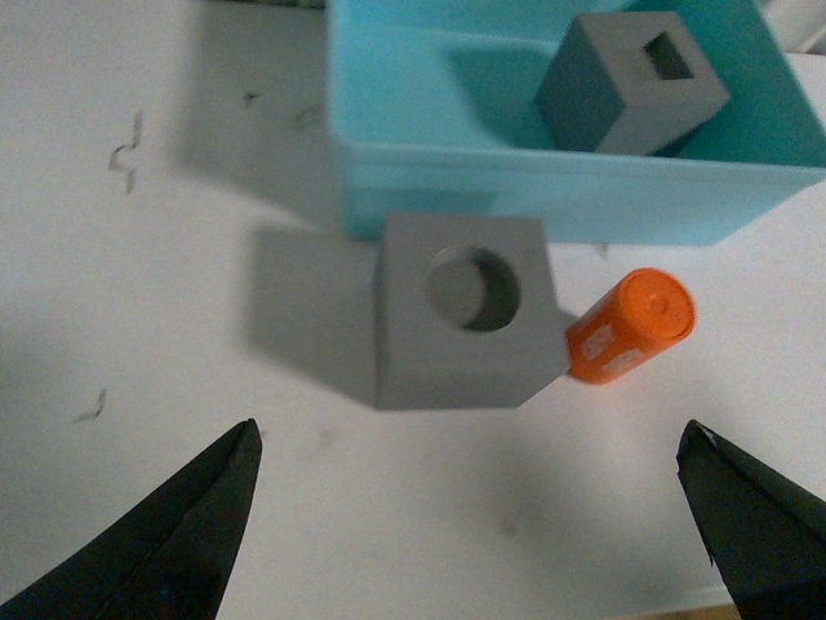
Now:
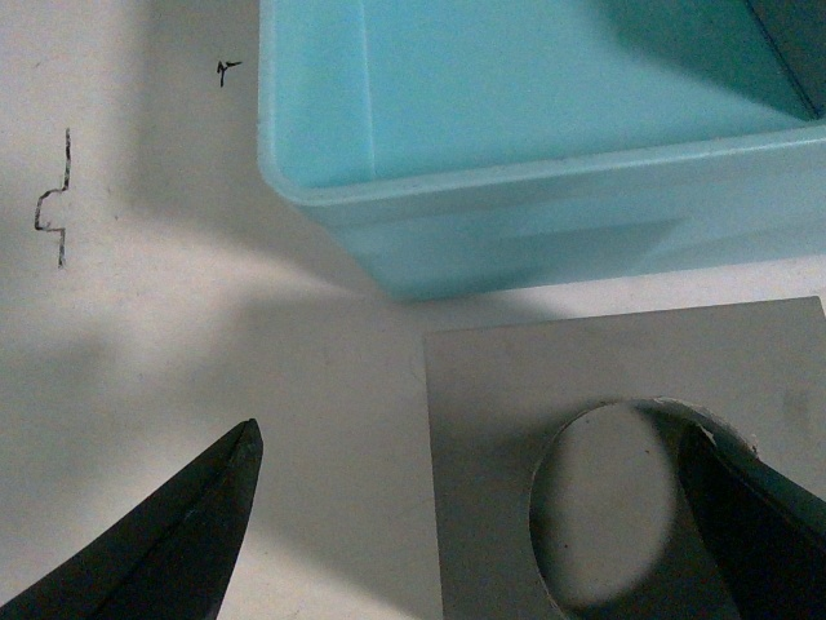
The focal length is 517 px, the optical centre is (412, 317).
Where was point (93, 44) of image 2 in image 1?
[158, 65]
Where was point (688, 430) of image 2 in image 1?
on the gripper
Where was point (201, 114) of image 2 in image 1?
[233, 119]
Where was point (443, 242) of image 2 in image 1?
[394, 184]
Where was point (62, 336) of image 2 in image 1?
[128, 232]
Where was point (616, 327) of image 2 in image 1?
[466, 218]
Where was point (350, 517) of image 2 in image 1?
[316, 346]
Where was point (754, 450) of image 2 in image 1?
[514, 265]
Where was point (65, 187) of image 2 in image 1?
[133, 146]
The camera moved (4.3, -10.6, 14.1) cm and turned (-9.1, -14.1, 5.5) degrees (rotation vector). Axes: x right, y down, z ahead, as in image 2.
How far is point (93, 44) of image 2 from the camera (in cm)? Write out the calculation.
Match in image 1: (158, 65)
Lens distortion: small
Corrected for the turn = (158, 65) rotated by (9.1, 14.1, -5.5) degrees = (261, 5)
Parallax in x = 261 - 93 = 168 px
Pixels from centre = 261 - 412 = -151 px
Depth = (focal length * move right - pixels from centre * move ahead) / parallax = (517 * 4.3 - (-151) * 14.1) / 168 = (2223.1 - (-2129.1)) / 168 = 4352.2 / 168 = 25.9 cm
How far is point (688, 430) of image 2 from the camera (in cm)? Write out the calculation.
Match in image 1: it moves with the camera, so can't triangulate
Estimated depth: about 9.9 cm
